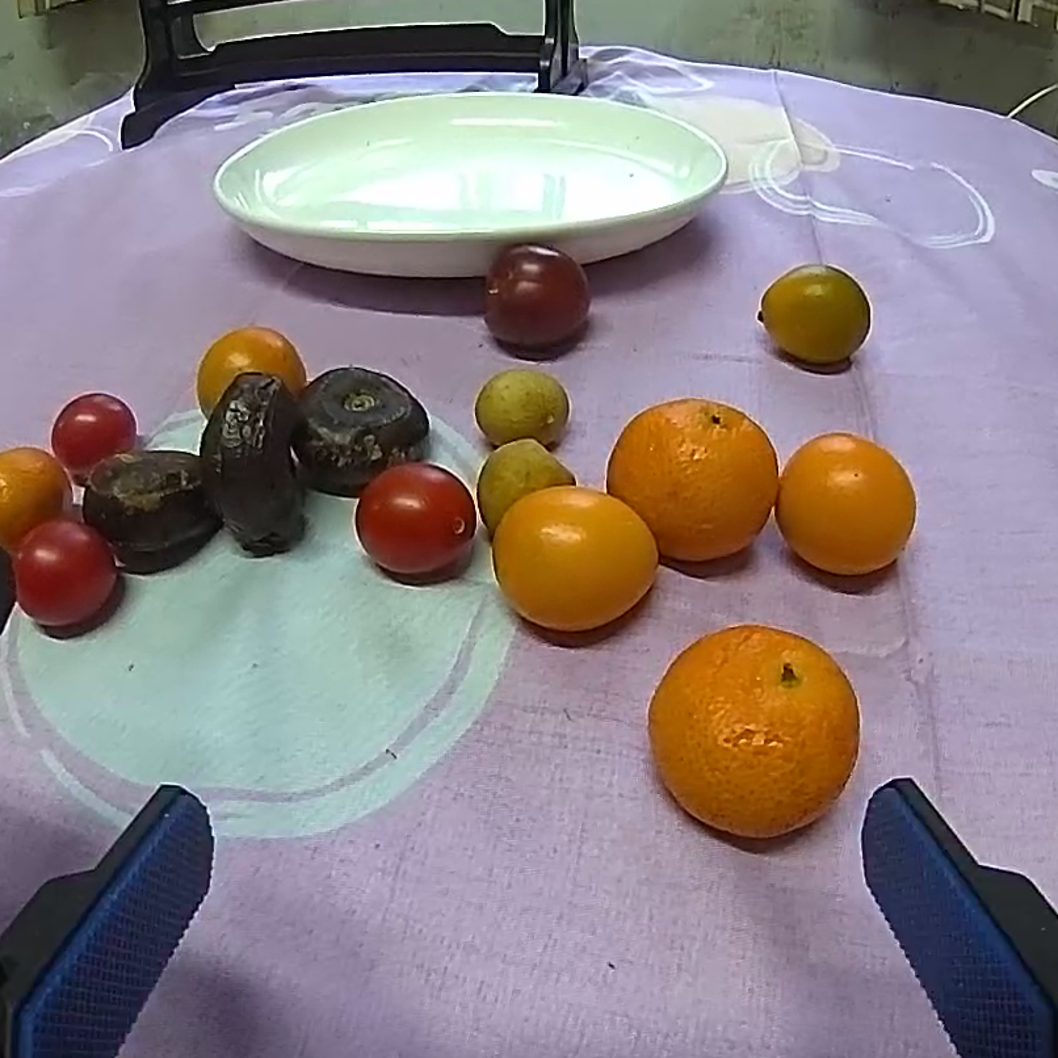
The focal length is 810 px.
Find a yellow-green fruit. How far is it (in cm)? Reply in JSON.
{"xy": [519, 470], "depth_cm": 21.0}
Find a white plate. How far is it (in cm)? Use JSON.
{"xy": [416, 185], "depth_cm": 40.2}
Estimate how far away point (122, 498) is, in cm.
20.0
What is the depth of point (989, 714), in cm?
17.7
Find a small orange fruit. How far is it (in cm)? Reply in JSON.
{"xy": [751, 719], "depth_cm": 14.6}
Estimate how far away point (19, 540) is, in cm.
19.5
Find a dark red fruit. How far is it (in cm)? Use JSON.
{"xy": [533, 286], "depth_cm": 27.3}
